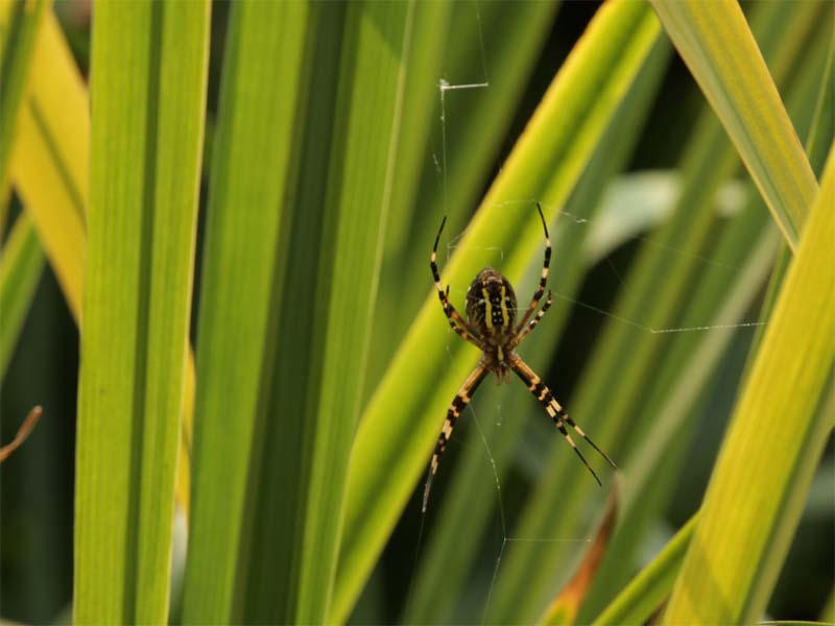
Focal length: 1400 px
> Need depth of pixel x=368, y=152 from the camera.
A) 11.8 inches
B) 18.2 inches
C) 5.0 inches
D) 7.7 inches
C
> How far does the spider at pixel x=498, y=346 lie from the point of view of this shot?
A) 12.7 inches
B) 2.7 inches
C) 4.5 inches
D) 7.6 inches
D
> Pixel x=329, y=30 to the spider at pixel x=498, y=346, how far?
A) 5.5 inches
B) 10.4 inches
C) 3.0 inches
C
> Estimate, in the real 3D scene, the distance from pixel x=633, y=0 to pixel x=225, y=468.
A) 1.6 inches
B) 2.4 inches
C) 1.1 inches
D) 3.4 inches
B
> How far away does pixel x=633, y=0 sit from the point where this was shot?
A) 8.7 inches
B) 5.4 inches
B
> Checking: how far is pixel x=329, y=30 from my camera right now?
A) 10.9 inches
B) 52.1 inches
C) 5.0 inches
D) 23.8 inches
C
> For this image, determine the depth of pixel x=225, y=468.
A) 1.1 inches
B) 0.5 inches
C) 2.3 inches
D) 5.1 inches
D
